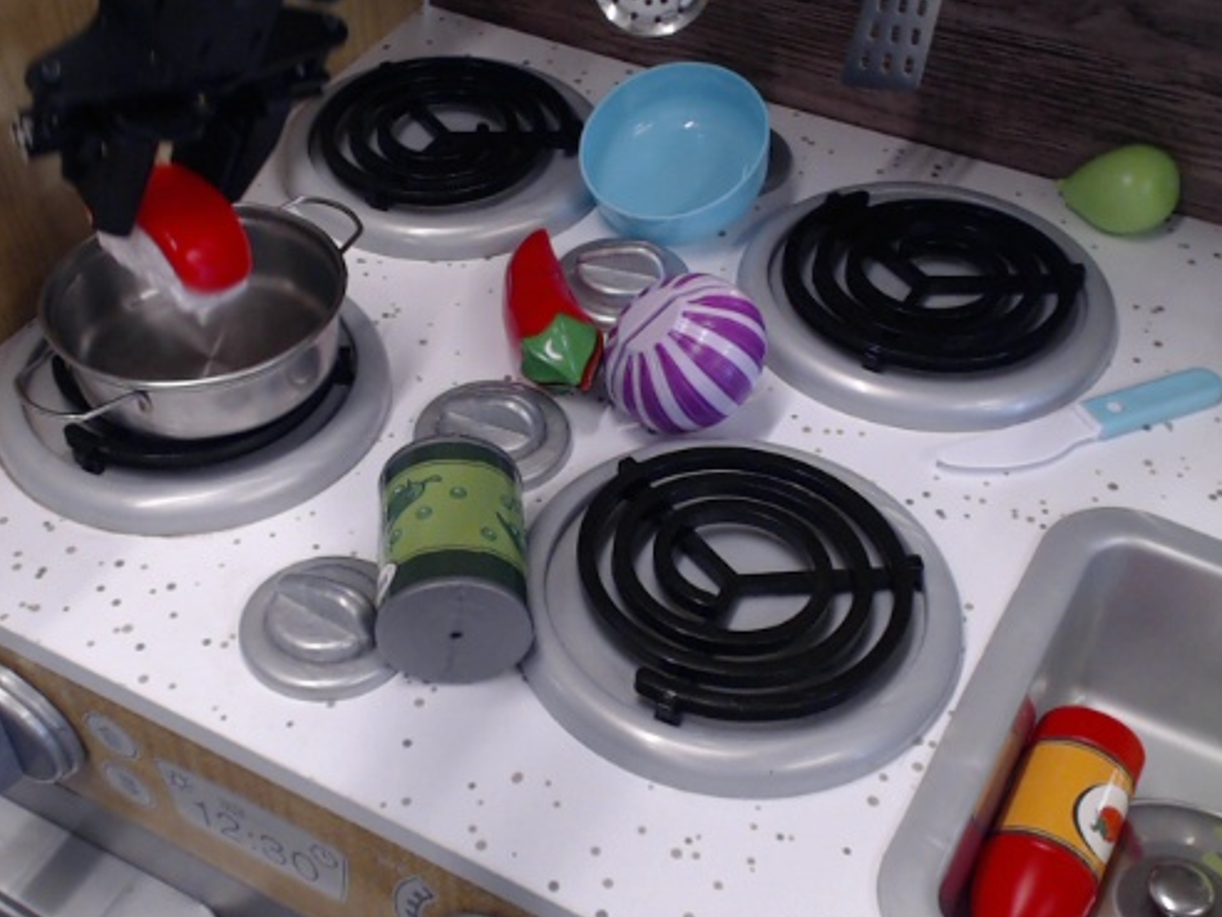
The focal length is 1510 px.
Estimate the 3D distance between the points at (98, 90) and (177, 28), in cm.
2.7
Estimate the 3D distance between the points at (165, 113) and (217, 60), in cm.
2.8
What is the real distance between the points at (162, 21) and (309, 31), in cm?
5.3
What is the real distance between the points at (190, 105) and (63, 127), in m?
0.040
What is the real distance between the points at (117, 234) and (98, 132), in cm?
4.4
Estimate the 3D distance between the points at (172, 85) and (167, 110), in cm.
2.0
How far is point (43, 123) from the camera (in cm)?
41.1
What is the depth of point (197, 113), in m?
0.446
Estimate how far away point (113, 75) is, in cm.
41.0
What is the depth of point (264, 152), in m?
0.468
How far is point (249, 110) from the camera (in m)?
0.452
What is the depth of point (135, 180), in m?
0.439
